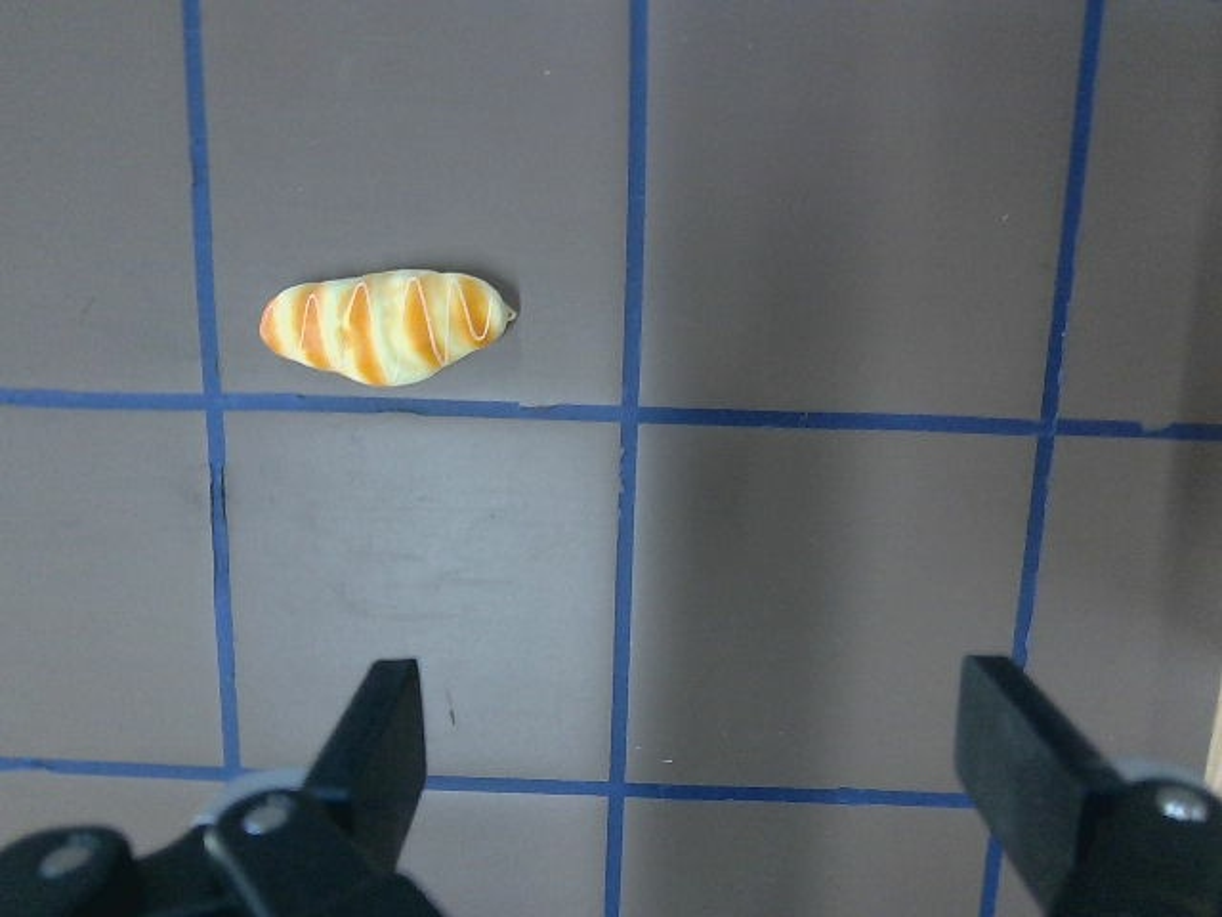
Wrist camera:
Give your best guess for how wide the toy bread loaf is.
2.3 in
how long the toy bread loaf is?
5.3 in
